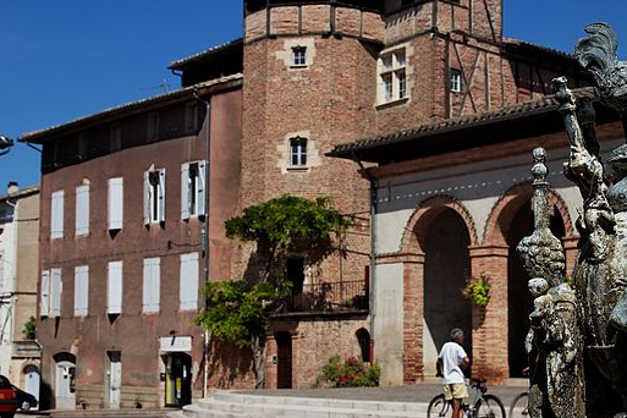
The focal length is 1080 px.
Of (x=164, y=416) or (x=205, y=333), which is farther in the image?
(x=205, y=333)

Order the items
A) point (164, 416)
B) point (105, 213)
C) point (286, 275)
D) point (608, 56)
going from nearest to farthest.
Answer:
point (608, 56) → point (164, 416) → point (286, 275) → point (105, 213)

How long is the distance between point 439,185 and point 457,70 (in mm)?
6914

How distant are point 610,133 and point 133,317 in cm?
2092

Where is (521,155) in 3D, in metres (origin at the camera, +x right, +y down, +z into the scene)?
(5.20, -1.33, 26.99)

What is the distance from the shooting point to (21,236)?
50.3m

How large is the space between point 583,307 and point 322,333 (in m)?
28.0

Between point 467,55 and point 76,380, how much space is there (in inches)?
778

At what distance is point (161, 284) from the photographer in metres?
38.7

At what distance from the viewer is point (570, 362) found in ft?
16.2

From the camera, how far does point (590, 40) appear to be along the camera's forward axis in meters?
5.57

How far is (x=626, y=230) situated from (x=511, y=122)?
22.5 m

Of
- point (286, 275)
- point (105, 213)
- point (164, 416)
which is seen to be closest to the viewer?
point (164, 416)

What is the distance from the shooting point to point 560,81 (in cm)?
577

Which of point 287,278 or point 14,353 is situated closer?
point 287,278

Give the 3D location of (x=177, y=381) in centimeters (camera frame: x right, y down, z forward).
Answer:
(-471, 602, 3787)

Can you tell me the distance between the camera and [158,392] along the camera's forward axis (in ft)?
125

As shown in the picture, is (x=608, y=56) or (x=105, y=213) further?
(x=105, y=213)

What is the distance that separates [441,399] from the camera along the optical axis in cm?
1796

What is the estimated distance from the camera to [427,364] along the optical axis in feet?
98.6

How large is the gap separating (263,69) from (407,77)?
15.7 feet

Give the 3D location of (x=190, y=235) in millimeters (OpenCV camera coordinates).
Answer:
(-4264, 910, 37693)

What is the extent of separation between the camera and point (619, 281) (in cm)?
489
